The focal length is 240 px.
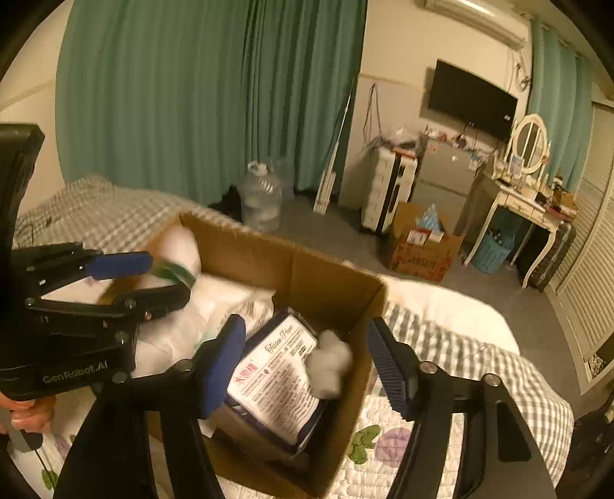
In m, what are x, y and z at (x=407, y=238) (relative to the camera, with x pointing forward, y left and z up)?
(1.230, -0.563, 0.099)

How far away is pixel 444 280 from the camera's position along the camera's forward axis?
4.449 ft

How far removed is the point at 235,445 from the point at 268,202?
1.420 meters

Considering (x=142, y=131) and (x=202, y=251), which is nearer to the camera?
(x=202, y=251)

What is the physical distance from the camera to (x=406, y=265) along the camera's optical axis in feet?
4.342

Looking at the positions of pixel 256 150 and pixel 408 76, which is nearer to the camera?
pixel 408 76

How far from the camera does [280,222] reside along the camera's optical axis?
1712mm

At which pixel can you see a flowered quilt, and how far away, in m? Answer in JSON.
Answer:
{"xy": [384, 441], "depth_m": 0.168}

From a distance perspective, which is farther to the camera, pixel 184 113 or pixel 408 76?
pixel 408 76

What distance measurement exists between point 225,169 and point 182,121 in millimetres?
646

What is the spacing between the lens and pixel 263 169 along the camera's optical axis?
1.376m

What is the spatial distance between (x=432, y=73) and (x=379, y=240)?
1.373 metres

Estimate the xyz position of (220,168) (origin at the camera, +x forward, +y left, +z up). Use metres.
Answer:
(1.676, 0.666, 0.692)

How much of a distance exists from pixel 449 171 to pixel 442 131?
1.376 feet

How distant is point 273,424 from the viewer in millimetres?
118

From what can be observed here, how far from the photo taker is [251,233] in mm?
207

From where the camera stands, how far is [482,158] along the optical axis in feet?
4.389

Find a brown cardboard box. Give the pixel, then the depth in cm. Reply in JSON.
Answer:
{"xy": [330, 284], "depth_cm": 21.3}

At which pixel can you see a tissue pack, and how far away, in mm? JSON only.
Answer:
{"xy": [276, 376], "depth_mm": 145}

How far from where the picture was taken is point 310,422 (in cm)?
13.5
